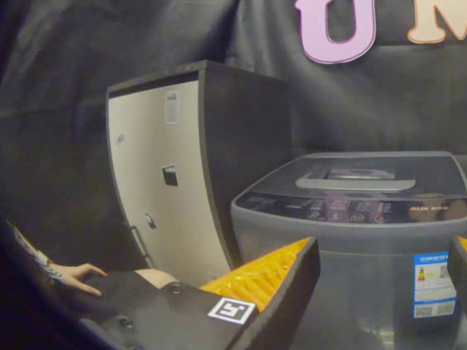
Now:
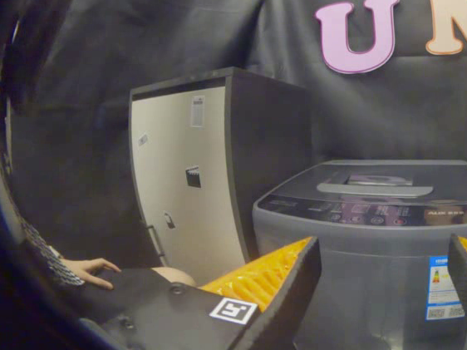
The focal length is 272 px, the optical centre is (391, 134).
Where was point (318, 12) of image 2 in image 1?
[298, 2]
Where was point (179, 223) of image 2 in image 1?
[159, 223]
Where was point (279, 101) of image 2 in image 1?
[256, 93]
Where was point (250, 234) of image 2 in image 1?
[230, 233]
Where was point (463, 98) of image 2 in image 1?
[445, 88]
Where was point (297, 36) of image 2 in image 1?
[276, 27]
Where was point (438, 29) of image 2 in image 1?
[420, 18]
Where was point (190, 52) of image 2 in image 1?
[168, 46]
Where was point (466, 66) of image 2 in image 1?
[449, 55]
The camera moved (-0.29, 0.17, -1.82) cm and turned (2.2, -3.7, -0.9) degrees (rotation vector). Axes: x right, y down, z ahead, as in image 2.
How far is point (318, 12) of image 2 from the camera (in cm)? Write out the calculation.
Same point in image 1: (298, 2)
Lens distortion: too large to triangulate
Depth: about 83.8 cm
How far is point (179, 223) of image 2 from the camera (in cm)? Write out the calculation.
Same point in image 1: (159, 223)
Lens distortion: too large to triangulate
Depth: about 39.4 cm
